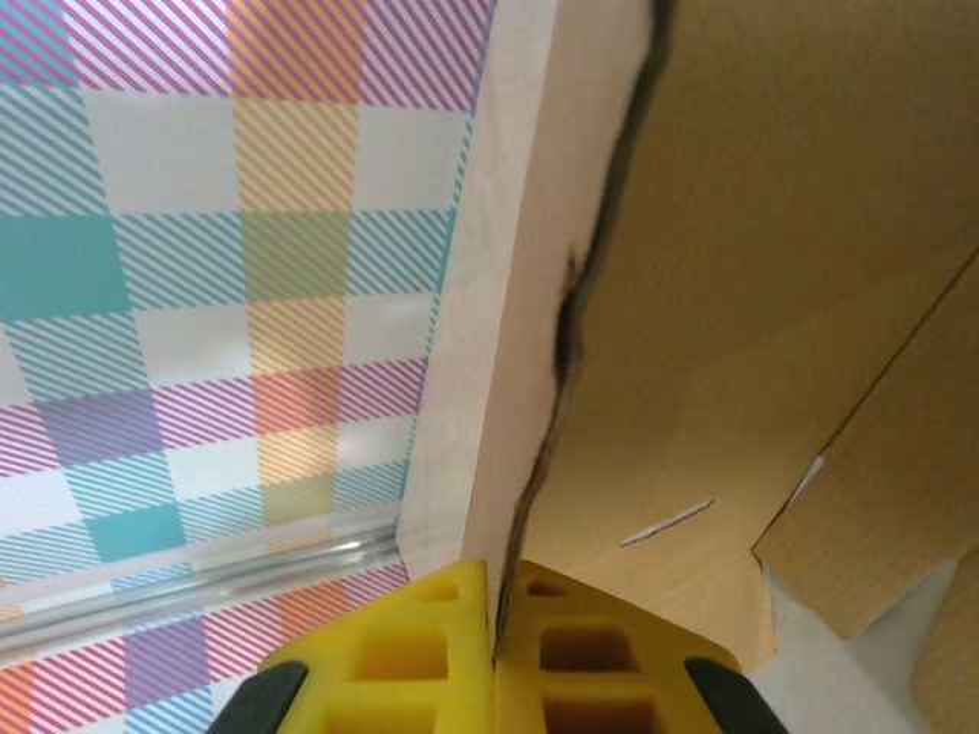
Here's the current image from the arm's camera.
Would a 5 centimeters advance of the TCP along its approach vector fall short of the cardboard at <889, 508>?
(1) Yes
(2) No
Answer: 1
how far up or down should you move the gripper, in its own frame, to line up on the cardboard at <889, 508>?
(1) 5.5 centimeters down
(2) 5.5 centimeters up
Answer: 1
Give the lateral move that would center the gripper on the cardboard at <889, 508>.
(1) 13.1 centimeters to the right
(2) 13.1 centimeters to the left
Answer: 1
